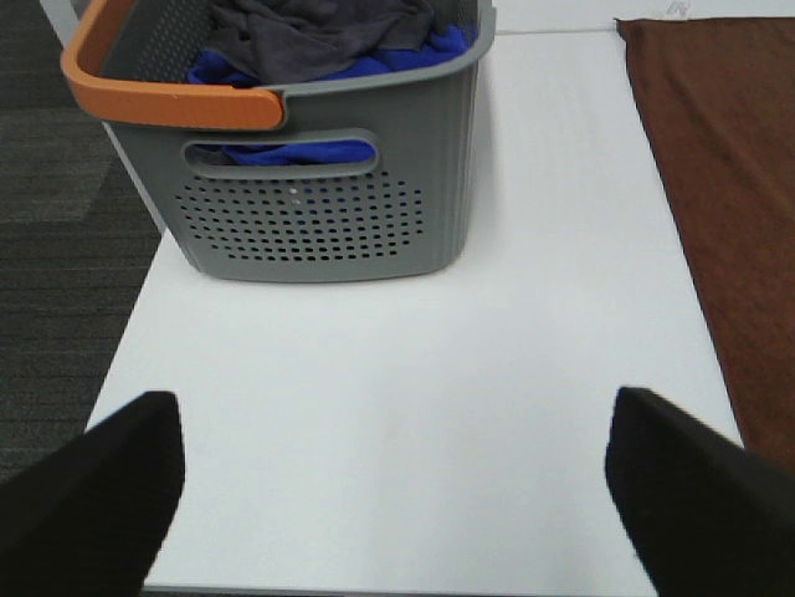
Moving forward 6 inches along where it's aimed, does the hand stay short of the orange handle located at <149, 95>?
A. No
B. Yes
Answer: B
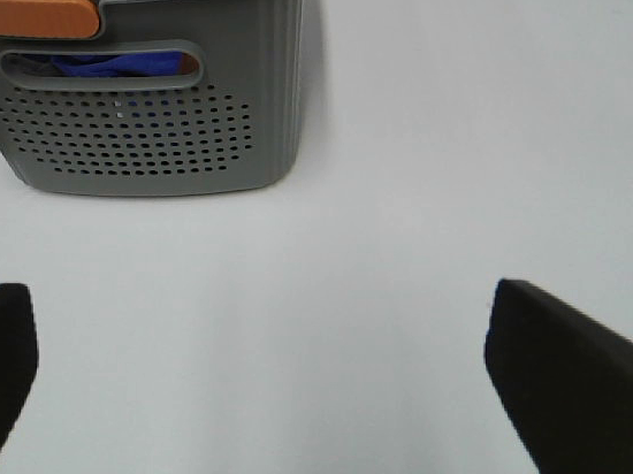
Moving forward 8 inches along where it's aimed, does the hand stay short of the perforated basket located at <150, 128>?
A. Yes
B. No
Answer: A
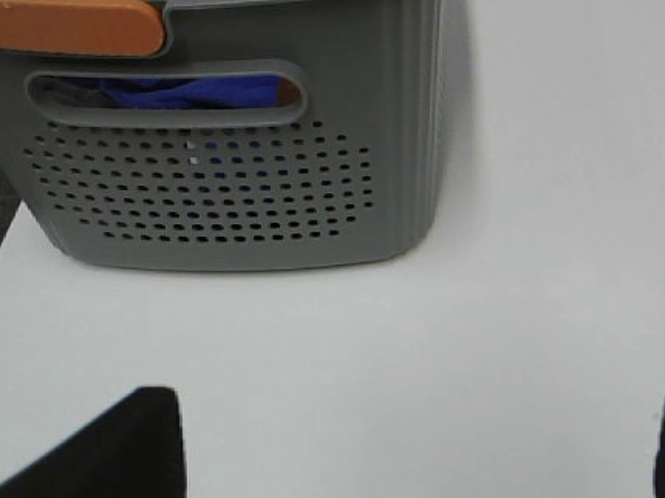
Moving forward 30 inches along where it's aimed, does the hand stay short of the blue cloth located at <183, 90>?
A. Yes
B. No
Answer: B
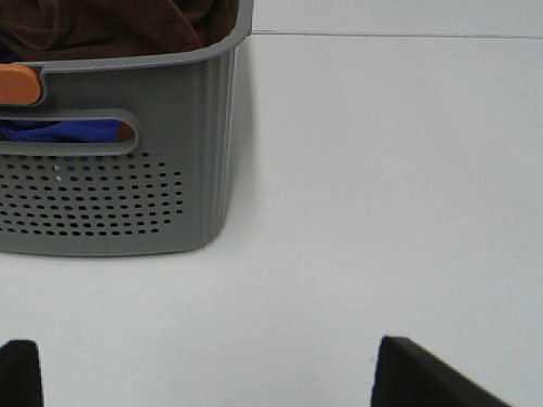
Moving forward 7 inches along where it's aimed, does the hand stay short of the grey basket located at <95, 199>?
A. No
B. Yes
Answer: B
